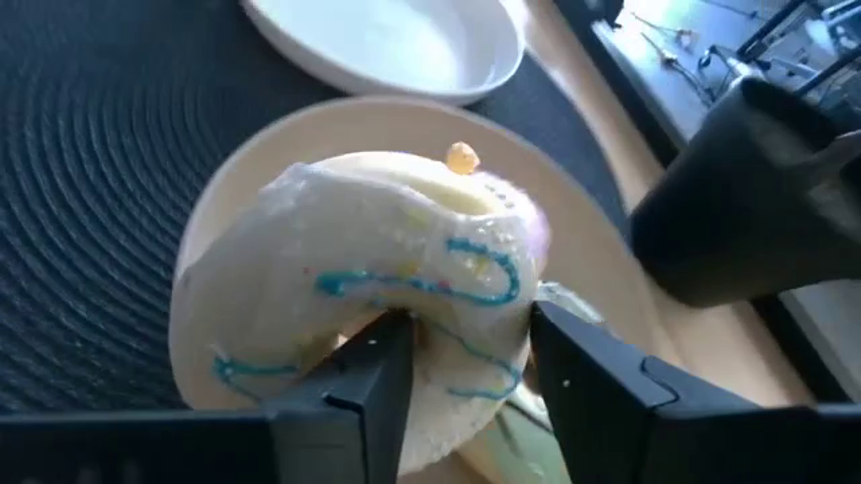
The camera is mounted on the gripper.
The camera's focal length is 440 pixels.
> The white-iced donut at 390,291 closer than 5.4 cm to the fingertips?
yes
